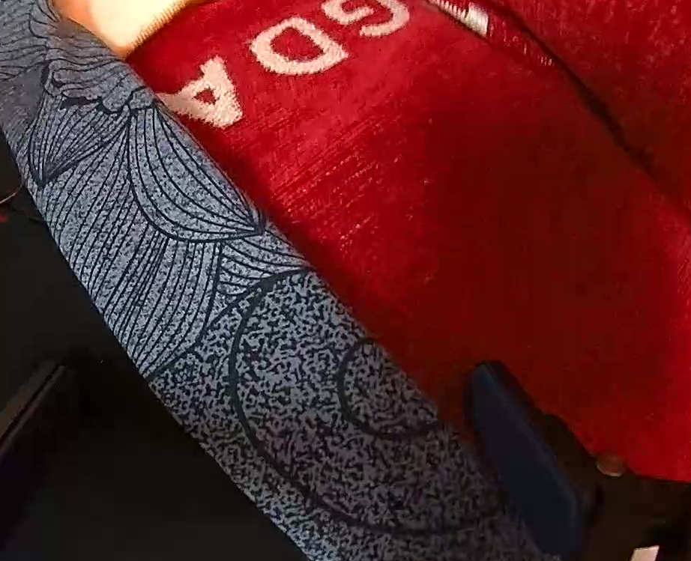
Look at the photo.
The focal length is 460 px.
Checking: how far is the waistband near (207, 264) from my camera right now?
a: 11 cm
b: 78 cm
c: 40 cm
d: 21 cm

a

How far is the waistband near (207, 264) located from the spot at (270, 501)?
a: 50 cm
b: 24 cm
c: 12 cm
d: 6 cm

d

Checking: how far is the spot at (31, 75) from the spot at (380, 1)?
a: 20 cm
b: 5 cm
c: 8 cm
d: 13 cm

d

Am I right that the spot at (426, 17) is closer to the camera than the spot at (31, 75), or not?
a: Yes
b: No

b

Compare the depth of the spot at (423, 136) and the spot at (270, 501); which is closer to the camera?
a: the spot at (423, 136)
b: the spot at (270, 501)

b

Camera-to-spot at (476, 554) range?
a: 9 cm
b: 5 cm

a

